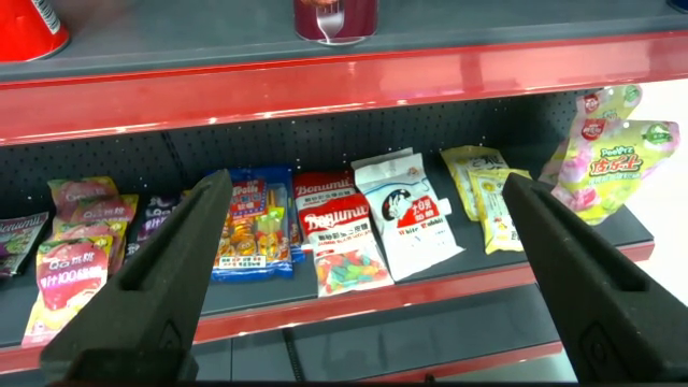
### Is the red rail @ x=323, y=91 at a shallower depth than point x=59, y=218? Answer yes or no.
Yes.

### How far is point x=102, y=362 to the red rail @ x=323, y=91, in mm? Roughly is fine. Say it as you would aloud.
Two hundred twenty-four millimetres.

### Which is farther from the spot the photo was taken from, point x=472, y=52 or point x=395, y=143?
Point x=395, y=143.

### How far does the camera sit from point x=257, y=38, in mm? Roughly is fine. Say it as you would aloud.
Two hundred sixty-seven millimetres.

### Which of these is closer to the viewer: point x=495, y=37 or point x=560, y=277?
Point x=560, y=277.

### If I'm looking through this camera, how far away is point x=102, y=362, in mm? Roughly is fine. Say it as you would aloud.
Sixty-six millimetres.

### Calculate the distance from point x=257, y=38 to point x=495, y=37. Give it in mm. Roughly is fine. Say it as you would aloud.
One hundred eighty-two millimetres.

